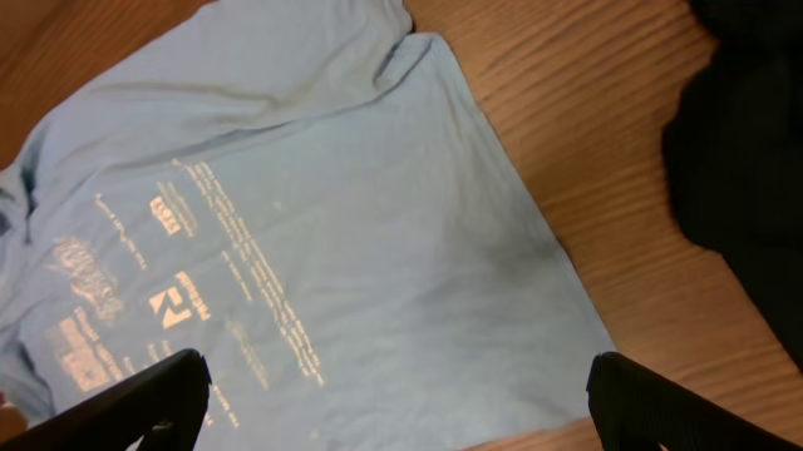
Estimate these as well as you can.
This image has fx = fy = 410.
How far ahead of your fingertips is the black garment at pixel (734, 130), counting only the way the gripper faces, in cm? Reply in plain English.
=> Along the gripper's pointing direction, the black garment at pixel (734, 130) lies ahead of the fingertips by 16.1 cm.
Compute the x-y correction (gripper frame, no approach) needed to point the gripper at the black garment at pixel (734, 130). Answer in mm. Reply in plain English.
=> The alignment correction needed for the black garment at pixel (734, 130) in gripper coordinates is 192 mm right and 24 mm up.
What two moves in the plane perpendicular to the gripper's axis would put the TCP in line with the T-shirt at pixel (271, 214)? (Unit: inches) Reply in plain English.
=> To center the T-shirt at pixel (271, 214) on the tool axis, the gripper moves 4.7 in left and 3.1 in down.
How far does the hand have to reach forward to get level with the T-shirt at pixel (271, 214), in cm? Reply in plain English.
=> The T-shirt at pixel (271, 214) lies ahead of the gripper tips, along the gripper axis, by 27.8 cm.
